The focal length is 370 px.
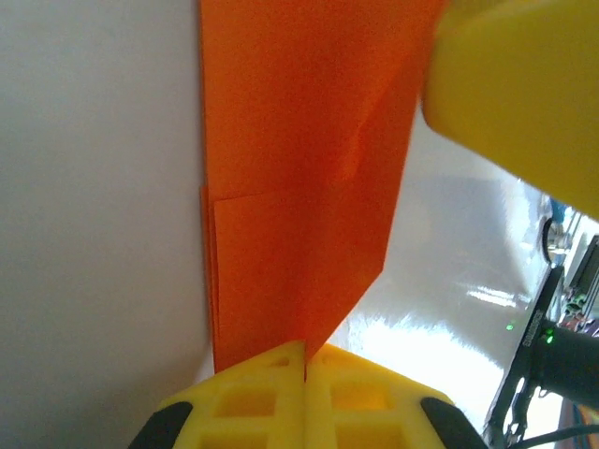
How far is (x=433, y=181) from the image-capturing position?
0.532ft

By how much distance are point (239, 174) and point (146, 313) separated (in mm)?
36

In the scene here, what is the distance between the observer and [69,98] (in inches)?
2.44

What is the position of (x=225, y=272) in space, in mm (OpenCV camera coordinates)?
(-18, 12, 88)

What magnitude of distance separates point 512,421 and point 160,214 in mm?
382

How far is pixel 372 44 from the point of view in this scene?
0.099 meters

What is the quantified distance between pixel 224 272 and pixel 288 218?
22 mm

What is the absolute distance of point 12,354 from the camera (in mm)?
61

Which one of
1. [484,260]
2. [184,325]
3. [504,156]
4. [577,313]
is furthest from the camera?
[577,313]

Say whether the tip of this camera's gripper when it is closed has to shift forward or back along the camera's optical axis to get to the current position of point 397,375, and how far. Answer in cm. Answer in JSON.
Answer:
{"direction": "back", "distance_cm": 2.2}

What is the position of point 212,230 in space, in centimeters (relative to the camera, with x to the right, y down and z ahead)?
(-2.0, 0.2, 8.4)

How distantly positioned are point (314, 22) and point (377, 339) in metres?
0.115

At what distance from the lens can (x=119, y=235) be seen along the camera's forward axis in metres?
0.071

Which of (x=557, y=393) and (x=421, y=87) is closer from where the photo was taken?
(x=421, y=87)

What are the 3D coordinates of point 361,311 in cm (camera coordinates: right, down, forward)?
(2.3, 3.3, 13.6)

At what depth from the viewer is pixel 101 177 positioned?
67 millimetres

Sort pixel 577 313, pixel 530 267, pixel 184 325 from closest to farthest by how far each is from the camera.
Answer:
pixel 184 325
pixel 530 267
pixel 577 313

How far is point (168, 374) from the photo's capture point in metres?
0.083

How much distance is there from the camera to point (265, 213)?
0.303 ft

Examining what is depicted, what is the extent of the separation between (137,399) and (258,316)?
0.033 meters

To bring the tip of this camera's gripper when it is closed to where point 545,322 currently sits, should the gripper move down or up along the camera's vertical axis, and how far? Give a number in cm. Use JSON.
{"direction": "down", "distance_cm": 6.0}

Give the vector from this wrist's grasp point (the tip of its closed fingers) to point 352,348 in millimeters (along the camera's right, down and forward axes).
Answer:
(18, 11, 42)

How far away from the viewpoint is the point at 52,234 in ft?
0.207

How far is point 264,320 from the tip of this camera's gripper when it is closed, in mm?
15

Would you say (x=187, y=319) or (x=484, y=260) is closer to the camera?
(x=187, y=319)

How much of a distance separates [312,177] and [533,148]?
5.6 centimetres

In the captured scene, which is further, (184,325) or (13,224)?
(184,325)
